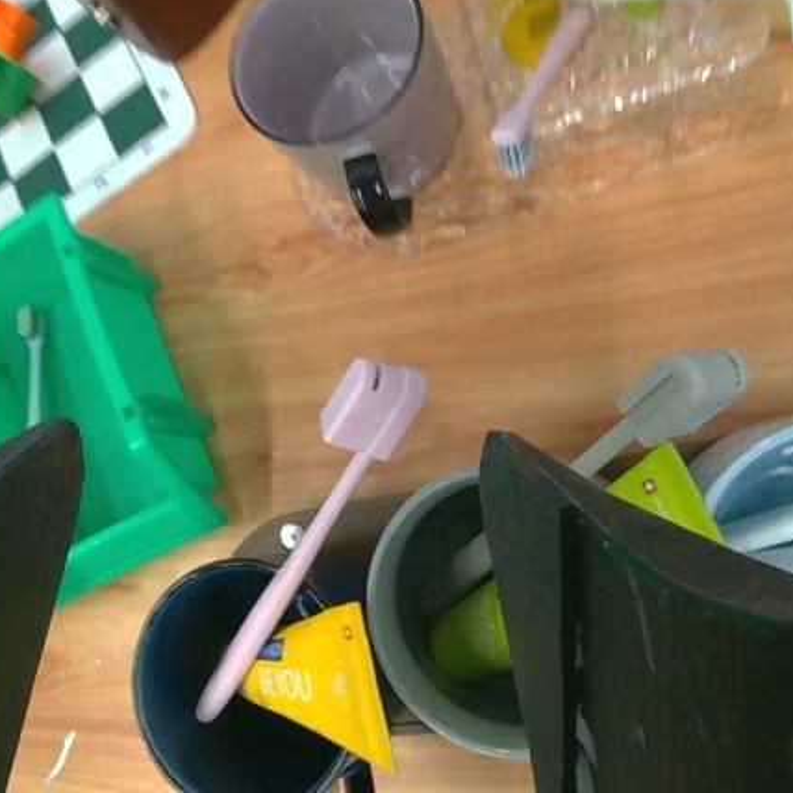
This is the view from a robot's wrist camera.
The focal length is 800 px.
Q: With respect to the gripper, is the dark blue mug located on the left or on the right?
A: left
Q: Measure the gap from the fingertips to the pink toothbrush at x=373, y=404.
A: 7.8 cm
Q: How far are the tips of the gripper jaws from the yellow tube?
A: 13.8 cm
